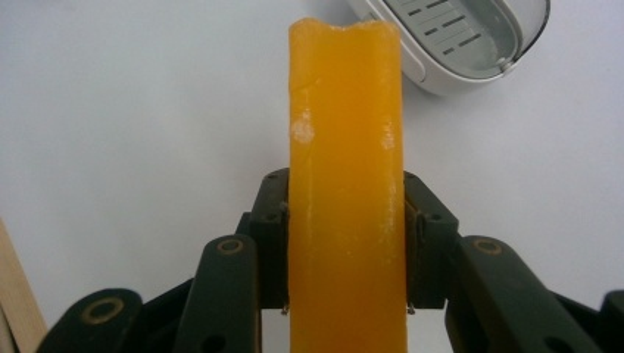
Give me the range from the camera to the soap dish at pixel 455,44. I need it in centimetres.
19.3 cm.
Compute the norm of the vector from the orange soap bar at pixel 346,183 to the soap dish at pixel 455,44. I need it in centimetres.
15.9 cm.
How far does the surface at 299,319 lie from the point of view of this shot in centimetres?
8.1 cm.
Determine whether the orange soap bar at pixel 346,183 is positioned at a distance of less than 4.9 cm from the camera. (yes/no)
No.
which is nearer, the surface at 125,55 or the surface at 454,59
The surface at 454,59.
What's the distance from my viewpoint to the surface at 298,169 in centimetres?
8.5 cm.
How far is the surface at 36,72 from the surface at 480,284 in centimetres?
28.4 cm.
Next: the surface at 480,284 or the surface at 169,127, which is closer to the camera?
The surface at 480,284.
